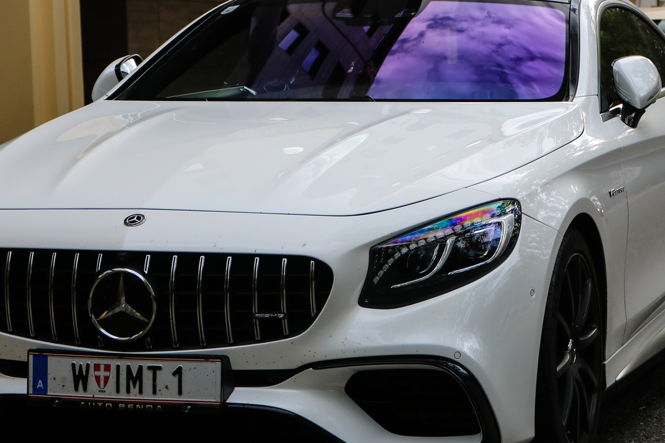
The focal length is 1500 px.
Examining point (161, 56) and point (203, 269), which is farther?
point (161, 56)

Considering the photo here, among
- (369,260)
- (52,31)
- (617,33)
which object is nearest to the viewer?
(369,260)

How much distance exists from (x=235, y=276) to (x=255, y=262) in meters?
0.07

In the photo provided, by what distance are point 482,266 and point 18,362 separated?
128 centimetres

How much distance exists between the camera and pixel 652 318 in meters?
5.27

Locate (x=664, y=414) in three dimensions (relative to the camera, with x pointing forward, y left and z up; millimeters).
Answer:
(5365, -1190, -691)

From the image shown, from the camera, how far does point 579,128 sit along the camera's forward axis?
15.3 ft

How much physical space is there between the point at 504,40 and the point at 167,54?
1295 mm

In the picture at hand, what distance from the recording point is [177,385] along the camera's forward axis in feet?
12.9

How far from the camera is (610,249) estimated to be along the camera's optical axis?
4657 millimetres

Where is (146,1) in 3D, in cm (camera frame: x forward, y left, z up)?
(1932, 241, 284)

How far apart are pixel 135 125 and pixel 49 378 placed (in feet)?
3.45

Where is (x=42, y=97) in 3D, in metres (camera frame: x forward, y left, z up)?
(13.11, 2.53, 1.09)

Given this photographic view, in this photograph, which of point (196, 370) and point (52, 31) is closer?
point (196, 370)

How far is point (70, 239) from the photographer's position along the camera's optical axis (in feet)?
13.2

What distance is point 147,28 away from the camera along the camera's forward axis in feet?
63.6

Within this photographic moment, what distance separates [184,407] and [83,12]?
51.7 feet

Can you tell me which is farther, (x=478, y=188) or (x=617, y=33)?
(x=617, y=33)

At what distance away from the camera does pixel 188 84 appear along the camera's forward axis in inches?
212

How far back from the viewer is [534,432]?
13.8ft

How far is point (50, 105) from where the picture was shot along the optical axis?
43.5 feet

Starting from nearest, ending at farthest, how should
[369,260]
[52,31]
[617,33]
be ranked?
[369,260]
[617,33]
[52,31]

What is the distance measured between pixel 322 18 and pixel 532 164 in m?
1.47
